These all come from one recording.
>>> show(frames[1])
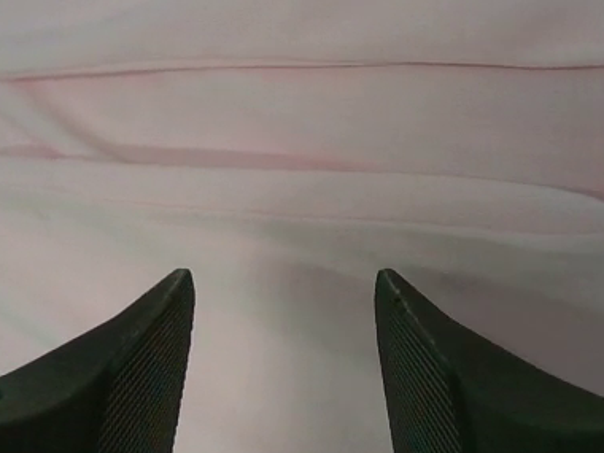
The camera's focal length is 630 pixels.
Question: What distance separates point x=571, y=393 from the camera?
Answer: 7.9 cm

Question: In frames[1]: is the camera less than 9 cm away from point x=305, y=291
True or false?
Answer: false

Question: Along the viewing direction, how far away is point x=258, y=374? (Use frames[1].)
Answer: 20.1 cm

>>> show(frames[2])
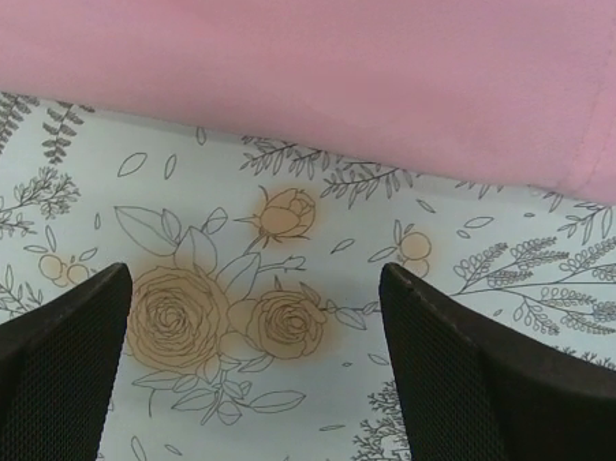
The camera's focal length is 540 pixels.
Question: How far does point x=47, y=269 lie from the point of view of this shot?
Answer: 18.8 cm

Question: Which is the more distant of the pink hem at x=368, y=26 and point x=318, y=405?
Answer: point x=318, y=405

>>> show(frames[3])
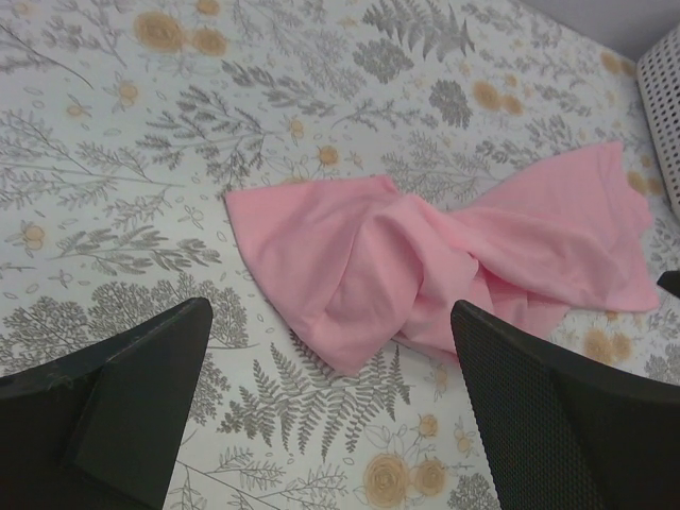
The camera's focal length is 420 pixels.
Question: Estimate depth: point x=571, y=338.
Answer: 44.1 cm

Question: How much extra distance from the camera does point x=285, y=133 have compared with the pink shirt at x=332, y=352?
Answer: 6.1 cm

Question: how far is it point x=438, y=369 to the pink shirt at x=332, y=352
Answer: 11.4 cm

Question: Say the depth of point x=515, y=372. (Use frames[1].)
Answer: 8.6 cm

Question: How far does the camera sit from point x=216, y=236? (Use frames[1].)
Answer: 20.3 cm

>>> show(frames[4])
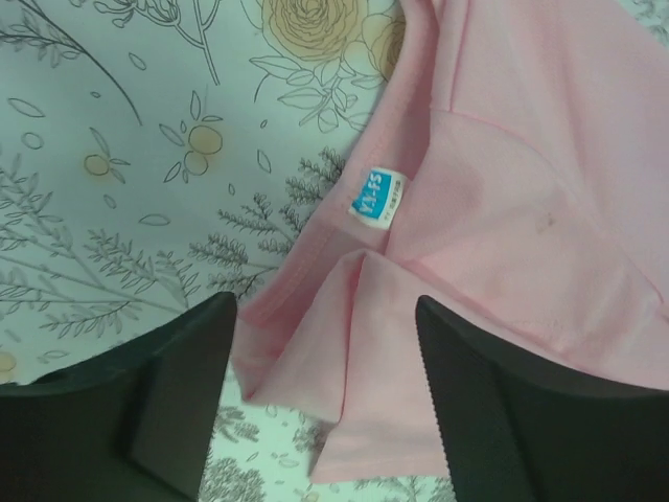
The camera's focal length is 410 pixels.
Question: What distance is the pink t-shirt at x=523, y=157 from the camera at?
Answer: 18.2 cm

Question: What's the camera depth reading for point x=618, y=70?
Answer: 18.6 cm

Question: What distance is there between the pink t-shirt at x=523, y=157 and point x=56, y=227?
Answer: 19.9 cm

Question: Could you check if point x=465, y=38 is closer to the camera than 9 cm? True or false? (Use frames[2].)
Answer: false

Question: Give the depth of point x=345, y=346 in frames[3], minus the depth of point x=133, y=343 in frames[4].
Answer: 21.2 cm

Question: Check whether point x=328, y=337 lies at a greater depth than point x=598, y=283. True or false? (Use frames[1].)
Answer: true

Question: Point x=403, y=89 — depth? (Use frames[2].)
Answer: 17.3 cm

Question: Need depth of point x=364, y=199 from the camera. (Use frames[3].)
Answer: 34.9 cm

